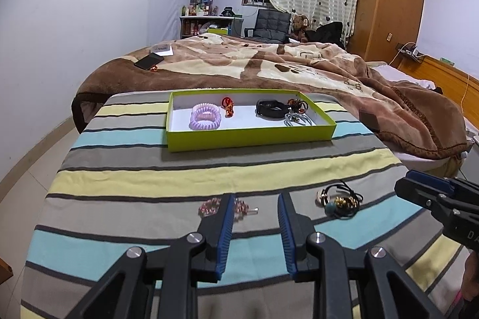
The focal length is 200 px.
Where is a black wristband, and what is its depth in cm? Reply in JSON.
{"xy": [271, 112], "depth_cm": 37.5}
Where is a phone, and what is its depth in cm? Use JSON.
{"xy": [150, 60], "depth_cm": 78.1}
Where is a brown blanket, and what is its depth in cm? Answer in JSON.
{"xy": [409, 115], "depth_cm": 69.2}
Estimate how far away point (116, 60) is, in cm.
68.4
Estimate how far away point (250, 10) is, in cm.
232.5
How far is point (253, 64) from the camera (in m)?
0.918
